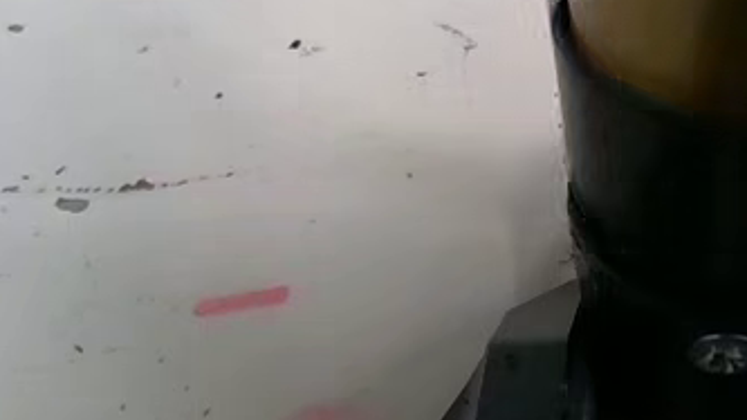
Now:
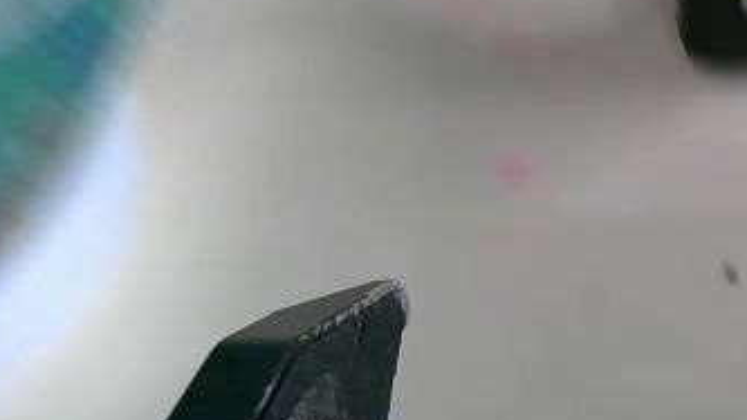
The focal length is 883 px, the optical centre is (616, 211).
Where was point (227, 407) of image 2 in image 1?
on the gripper
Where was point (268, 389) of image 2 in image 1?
on the gripper
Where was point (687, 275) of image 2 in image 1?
out of view
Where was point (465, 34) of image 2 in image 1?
[228, 268]
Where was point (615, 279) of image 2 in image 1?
out of view
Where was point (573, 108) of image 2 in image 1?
out of view
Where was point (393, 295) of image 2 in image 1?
on the gripper
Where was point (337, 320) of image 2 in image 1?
on the gripper
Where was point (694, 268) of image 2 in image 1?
out of view
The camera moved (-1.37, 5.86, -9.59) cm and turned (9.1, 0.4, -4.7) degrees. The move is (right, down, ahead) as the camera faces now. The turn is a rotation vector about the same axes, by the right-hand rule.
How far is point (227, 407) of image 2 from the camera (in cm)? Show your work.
In image 1: it moves with the camera, so can't triangulate
Depth ≈ 6.6 cm
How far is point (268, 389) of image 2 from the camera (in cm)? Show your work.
In image 1: it moves with the camera, so can't triangulate
Depth ≈ 6.8 cm
